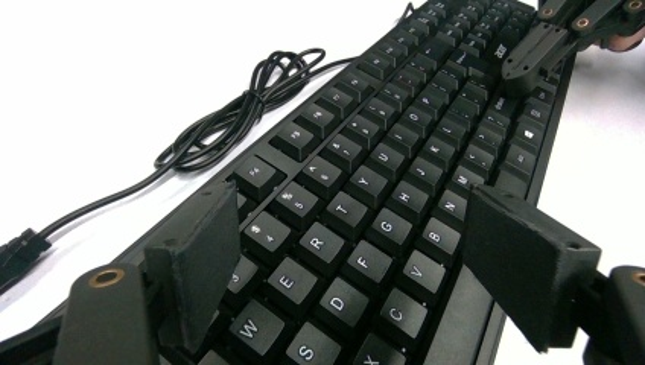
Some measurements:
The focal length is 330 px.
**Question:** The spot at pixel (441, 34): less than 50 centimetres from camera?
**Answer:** Yes

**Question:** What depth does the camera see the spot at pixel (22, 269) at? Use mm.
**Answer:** Approx. 121 millimetres

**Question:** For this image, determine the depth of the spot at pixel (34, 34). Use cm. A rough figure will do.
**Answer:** Approx. 21 centimetres

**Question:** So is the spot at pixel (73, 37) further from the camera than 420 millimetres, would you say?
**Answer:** No

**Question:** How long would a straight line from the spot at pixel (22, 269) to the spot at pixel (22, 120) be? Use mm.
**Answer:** Approx. 92 millimetres

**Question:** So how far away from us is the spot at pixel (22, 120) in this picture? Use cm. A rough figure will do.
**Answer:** Approx. 17 centimetres

